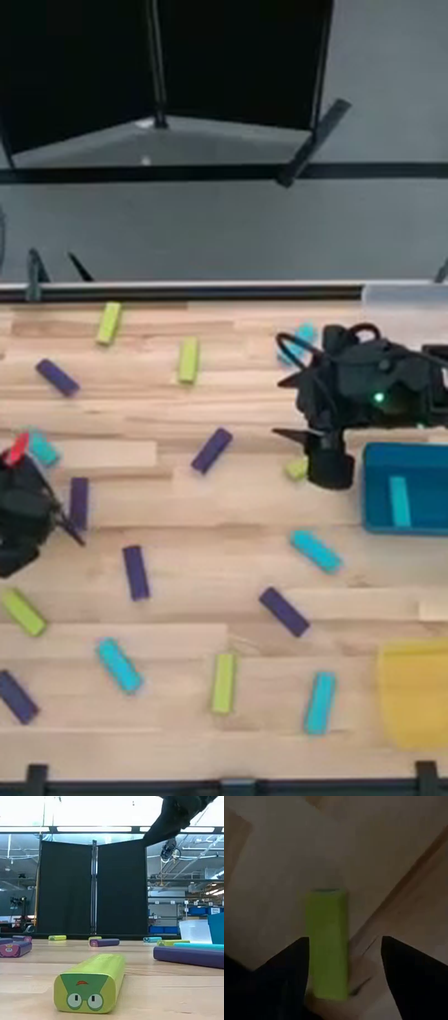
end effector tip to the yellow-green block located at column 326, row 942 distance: 2.2 cm
